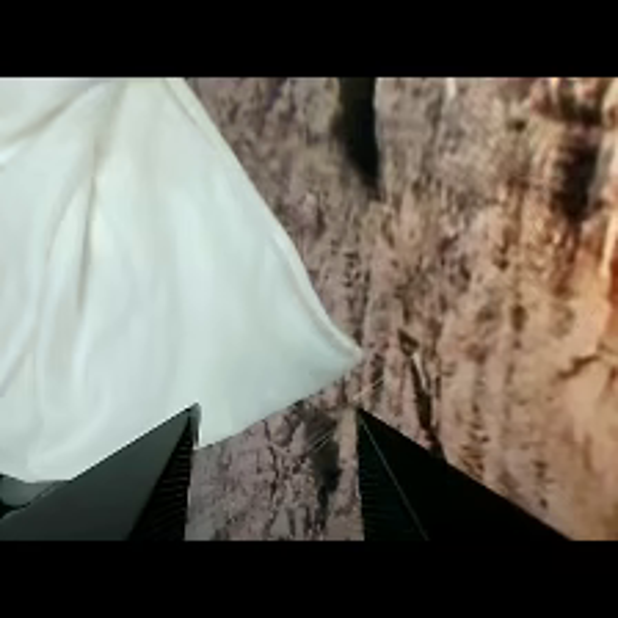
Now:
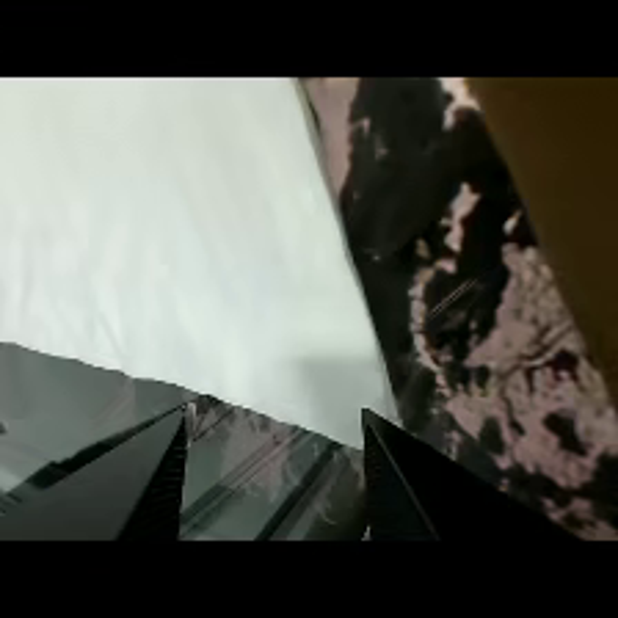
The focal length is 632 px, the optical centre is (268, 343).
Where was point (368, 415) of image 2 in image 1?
on the gripper
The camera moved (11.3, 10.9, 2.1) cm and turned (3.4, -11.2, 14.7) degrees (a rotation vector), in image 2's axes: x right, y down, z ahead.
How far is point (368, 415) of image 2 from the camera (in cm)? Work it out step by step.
Same point in image 1: it moves with the camera, so can't triangulate
Depth: about 19.2 cm
